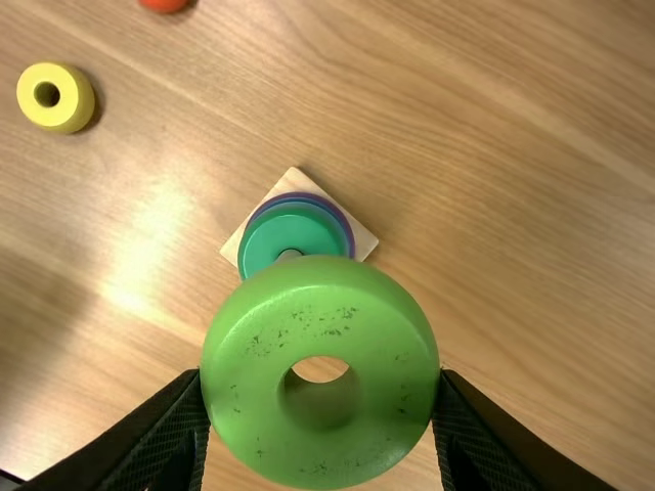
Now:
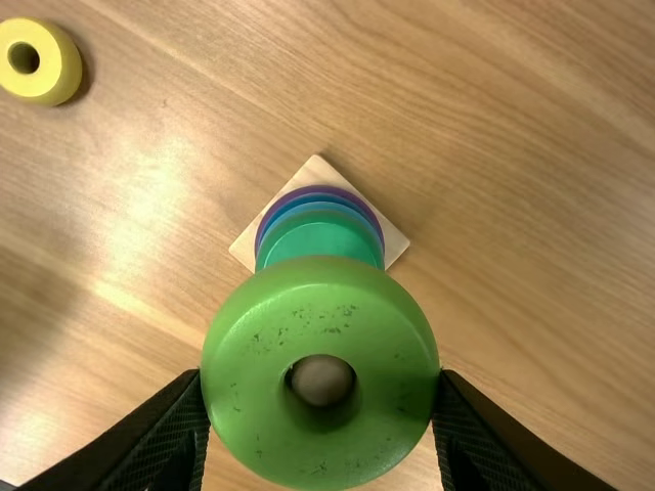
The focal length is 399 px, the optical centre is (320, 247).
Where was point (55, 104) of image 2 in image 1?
[71, 132]
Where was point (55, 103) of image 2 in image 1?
[71, 131]
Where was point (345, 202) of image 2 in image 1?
[319, 206]
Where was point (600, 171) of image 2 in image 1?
[545, 174]
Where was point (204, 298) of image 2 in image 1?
[199, 297]
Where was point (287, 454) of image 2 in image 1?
moved
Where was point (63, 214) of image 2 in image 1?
[76, 226]
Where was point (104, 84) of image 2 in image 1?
[113, 114]
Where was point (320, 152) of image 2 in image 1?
[297, 165]
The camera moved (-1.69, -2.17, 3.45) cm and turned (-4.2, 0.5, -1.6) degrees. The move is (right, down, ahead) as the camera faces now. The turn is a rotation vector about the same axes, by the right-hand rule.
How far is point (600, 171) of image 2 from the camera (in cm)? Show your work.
Same point in image 1: (545, 174)
Lens distortion: small
Corrected for the turn = (545, 174) rotated by (4.2, -0.5, 1.6) degrees = (546, 150)
Parallax in x = 546 - 600 = -54 px
Pixels from centre = 546 - 320 = 226 px
Depth = (focal length × move right - pixels from centre × move ahead) / parallax = (399 × (-1.69) - 226 × 3.45) / (-54) = (-674.31 - 779.7) / (-54) = -1454.01 / (-54) = 26.9 cm
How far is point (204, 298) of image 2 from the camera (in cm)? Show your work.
Same point in image 1: (199, 297)
Lens distortion: small
Corrected for the turn = (199, 297) rotated by (4.2, -0.5, 1.6) degrees = (195, 264)
Parallax in y = 264 - 298 = -34 px
Pixels from centre = 264 - 247 = 17 px
Depth = (focal length × move down - pixels from centre × move ahead) / parallax = (399 × (-2.17) - 17 × 3.45) / (-34) = (-865.83 - 58.65) / (-34) = -924.48 / (-34) = 27.2 cm
